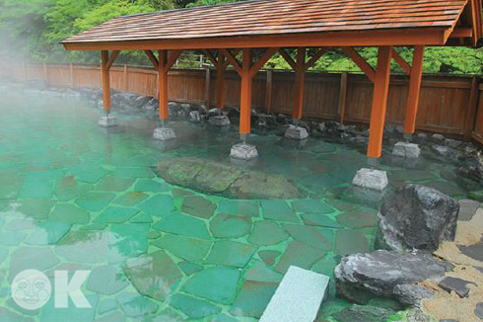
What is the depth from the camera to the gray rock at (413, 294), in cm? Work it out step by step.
Edge pixels: (392, 293), (433, 293)
Actual span across the line of sight ≈ 38.2 cm
Apparent span = 433 − 392 = 41 px
Focal length ≈ 340 px
Distance = focal length × actual span / apparent span = 340 × 38.2 / 41 = 316.8 cm
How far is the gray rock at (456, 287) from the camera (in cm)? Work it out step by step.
Edge pixels: (438, 281), (469, 292)
Actual span across the line of sight ≈ 30.1 cm
Apparent span = √((469 − 438)² + (292 − 281)²) = 33 px
Distance = focal length × actual span / apparent span = 340 × 30.1 / 33 = 310.1 cm
